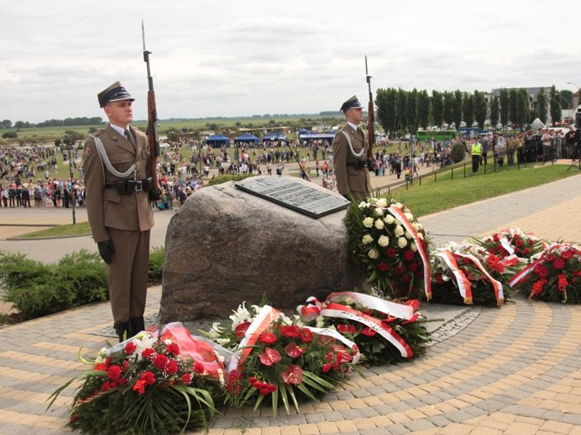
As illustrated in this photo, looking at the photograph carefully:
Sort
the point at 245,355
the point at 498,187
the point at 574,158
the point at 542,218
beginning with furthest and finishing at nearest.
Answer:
1. the point at 574,158
2. the point at 498,187
3. the point at 542,218
4. the point at 245,355

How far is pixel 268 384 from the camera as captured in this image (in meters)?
4.25

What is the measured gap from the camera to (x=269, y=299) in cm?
573

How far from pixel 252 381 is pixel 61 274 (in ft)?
15.7

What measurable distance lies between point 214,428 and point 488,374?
219cm

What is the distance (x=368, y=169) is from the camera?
8.75 metres

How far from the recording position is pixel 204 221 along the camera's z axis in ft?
18.8

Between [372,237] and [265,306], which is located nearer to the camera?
[265,306]

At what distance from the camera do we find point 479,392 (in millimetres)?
4391

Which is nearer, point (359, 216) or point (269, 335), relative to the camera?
point (269, 335)

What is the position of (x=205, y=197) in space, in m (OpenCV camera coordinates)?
(-0.81, -0.19, 5.85)

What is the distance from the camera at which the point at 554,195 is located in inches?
643

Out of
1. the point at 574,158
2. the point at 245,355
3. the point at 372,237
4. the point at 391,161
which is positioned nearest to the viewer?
the point at 245,355

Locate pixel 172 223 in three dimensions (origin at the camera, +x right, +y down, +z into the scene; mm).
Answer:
(-1135, 55, 5915)

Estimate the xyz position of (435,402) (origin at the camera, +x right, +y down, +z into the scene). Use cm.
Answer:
(102, 130, 426)

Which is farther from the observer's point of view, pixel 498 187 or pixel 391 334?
pixel 498 187

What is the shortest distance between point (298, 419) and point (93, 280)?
4985 millimetres

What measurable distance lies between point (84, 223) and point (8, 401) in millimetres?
24046

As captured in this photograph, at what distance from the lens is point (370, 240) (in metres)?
5.88

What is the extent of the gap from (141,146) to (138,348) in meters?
2.23

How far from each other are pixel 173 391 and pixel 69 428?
73cm

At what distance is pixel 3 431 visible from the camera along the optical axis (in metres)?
4.09

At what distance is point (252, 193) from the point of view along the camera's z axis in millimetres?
6154
